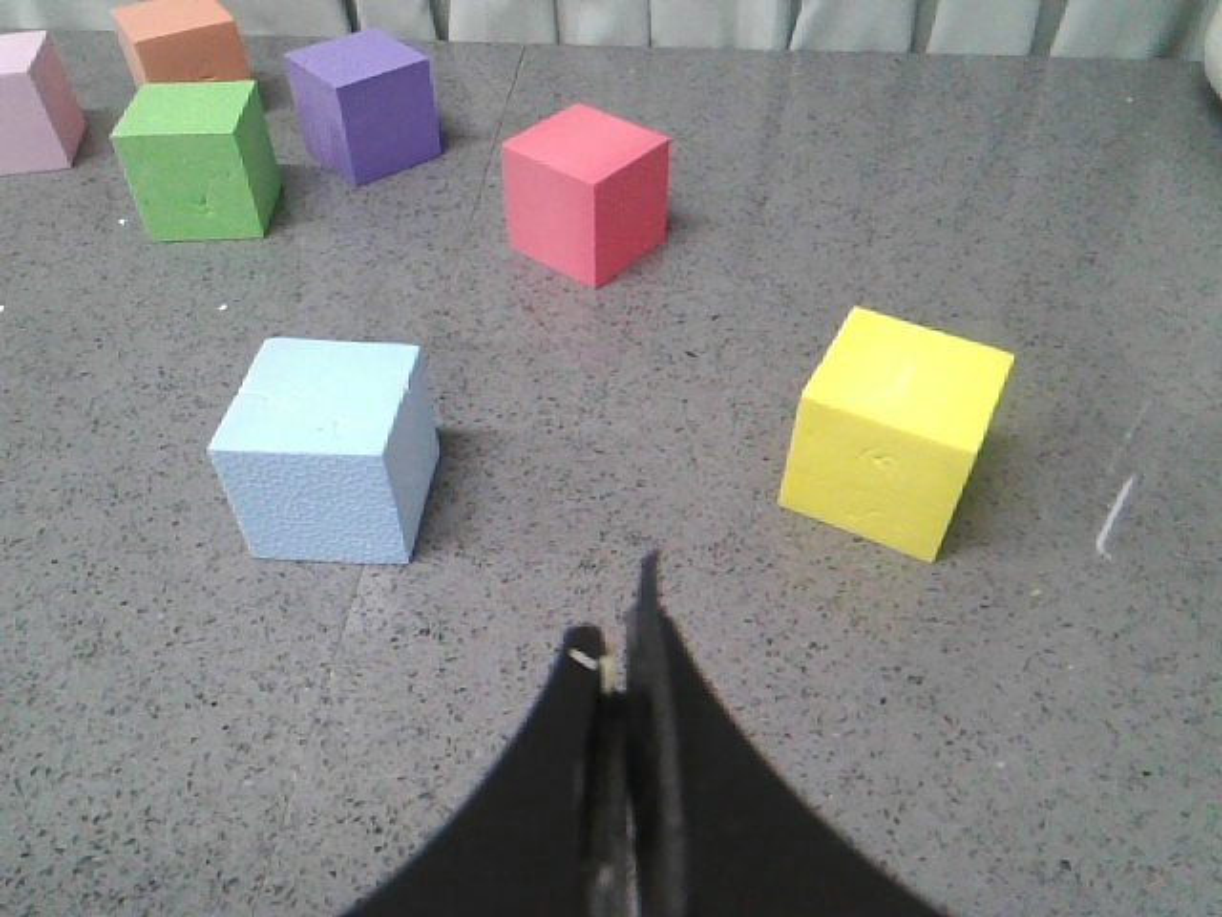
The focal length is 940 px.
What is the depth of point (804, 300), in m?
0.475
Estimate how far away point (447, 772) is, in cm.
29.6
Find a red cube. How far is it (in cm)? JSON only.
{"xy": [587, 172], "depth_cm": 44.8}
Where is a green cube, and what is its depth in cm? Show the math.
Position in the image: (193, 144)
Edge pixels: (192, 84), (199, 239)
Size in pixels = √((199 - 192)² + (239 - 84)²) = 155 px
True size ≈ 8.0 cm
Distance = focal length · true size / size in pixels = 940 · 8.0 / 155 = 48.5 cm
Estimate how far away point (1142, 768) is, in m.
0.298
